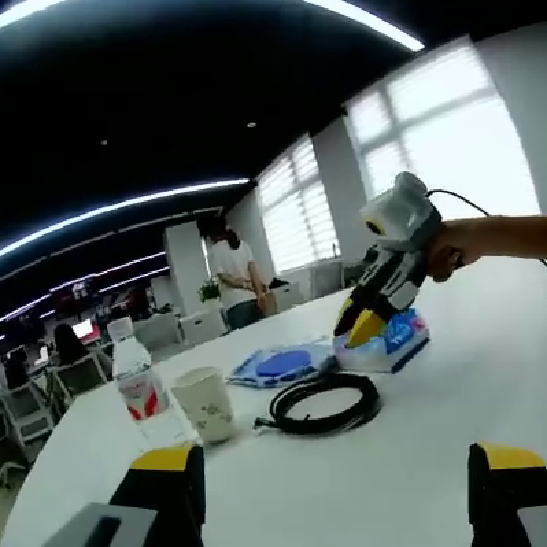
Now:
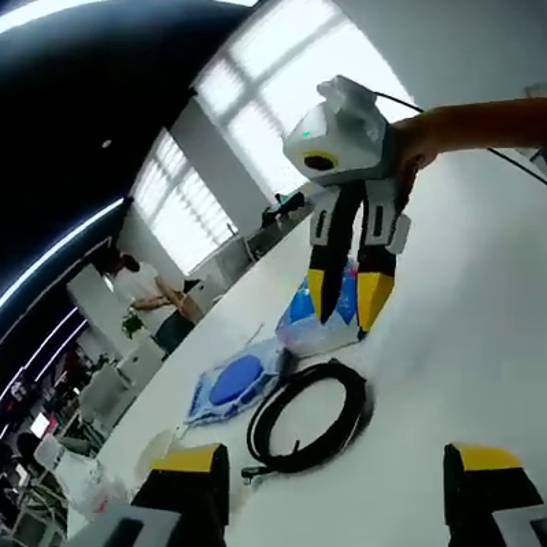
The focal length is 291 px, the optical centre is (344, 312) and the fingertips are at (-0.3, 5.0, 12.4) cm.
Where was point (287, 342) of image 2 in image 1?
[337, 352]
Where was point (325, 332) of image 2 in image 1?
[363, 354]
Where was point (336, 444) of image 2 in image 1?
[336, 425]
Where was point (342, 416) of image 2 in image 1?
[349, 410]
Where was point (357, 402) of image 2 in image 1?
[365, 406]
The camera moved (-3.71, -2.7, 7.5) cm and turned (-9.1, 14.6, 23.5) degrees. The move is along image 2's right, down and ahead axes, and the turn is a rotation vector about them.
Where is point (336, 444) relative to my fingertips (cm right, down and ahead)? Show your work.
Same point in image 1: (336, 425)
Lens distortion: small
With the camera's turn undone = (336, 425) rotated by (9.1, -14.6, -23.5) degrees = (300, 386)
Disparity in y = 386 − 444 = -58 px
Pixels from centre = 386 − 312 = 74 px
Depth = (focal length × move down − pixels from centre × move ahead) ÷ disparity = (291 × (-2.7) − 74 × 7.5) ÷ (-58) = (-785.7 − 555) ÷ (-58) = -1340.7 ÷ (-58) = 23.1 cm
Right of the camera ≈ -0.6 cm
Down from the camera ≈ 11.4 cm
From the fingertips = (right, down, depth) − fingertips = (-0.6, 11.4, 23.1) − (-0.3, 5.0, 12.4) = (-0.3, 6.4, 10.7) cm
Between the fingers? no
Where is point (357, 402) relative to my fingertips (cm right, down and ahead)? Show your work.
Same point in image 1: (365, 406)
Lens distortion: small
With the camera's turn undone = (365, 406) rotated by (9.1, -14.6, -23.5) degrees = (318, 357)
Disparity in y = 357 − 402 = -45 px
Pixels from centre = 357 − 312 = 45 px
Depth = (focal length × move down − pixels from centre × move ahead) ÷ disparity = (291 × (-2.7) − 45 × 7.5) ÷ (-45) = (-785.7 − 337.5) ÷ (-45) = -1123.2 ÷ (-45) = 25.0 cm
Right of the camera ≈ 1.2 cm
Down from the camera ≈ 8.0 cm
From the fingertips = (right, down, depth) − fingertips = (1.2, 8.0, 25.0) − (-0.3, 5.0, 12.4) = (1.5, 3.0, 12.6) cm
Between the fingers? no
